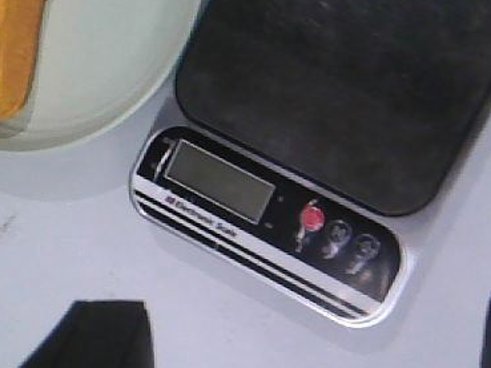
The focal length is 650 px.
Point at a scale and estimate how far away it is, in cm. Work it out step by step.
Location: (363, 29)
Opposite edges: (206, 8), (471, 139)
Span in pixels = sqrt((471 - 206)^2 + (139 - 8)^2) = 296 px
Actual span: about 13.7 cm
Depth = focal length * actual span / span in pixels = 650 * 13.7 / 296 = 30.1 cm
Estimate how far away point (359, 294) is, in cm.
30.7
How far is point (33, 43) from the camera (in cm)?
35.4
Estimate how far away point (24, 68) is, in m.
0.350
